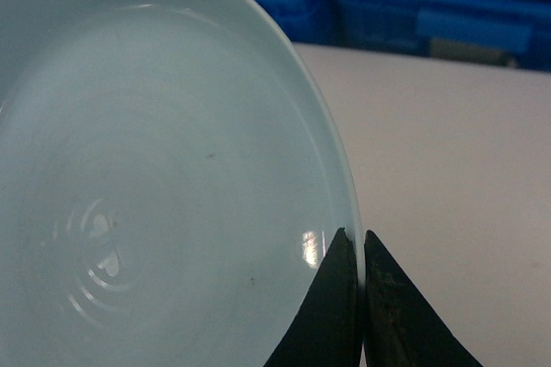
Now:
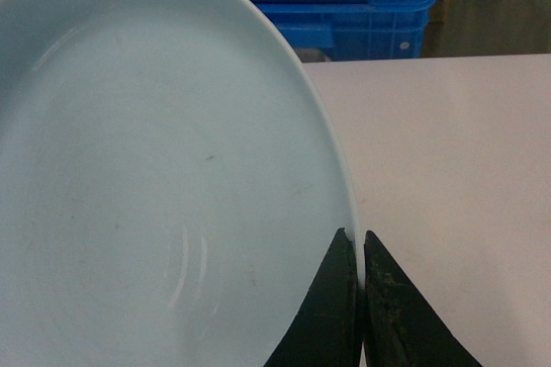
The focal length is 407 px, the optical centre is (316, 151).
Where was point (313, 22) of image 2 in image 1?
[509, 21]
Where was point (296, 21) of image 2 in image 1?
[489, 18]
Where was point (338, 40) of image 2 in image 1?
[534, 46]
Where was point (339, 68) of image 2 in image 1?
[529, 81]
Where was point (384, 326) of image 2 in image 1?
on the gripper
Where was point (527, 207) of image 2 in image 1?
out of view
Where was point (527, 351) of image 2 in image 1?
out of view
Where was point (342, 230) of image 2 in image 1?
on the gripper
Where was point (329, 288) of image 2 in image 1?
on the gripper
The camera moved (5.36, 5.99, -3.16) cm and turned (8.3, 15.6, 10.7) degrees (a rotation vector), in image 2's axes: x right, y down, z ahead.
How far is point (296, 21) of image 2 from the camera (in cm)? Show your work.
Match in image 1: (489, 18)
Lens distortion: small
Without the rotation = (489, 18) rotated by (-8.3, -15.6, -10.7) degrees = (346, 70)
Disparity in x = 346 - 296 = 50 px
Pixels from centre = 346 - 316 = 30 px
Depth = (focal length * move right - pixels from centre * move ahead) / disparity = (407 * 5.36 - 30 * (-3.16)) / 50 = (2181.52 - (-94.8)) / 50 = 2276.32 / 50 = 45.5 cm
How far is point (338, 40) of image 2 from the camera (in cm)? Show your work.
Match in image 1: (534, 46)
Lens distortion: small
Without the rotation = (534, 46) rotated by (-8.3, -15.6, -10.7) degrees = (388, 89)
Disparity in x = 388 - 338 = 50 px
Pixels from centre = 388 - 316 = 72 px
Depth = (focal length * move right - pixels from centre * move ahead) / disparity = (407 * 5.36 - 72 * (-3.16)) / 50 = (2181.52 - (-227.52)) / 50 = 2409.04 / 50 = 48.2 cm
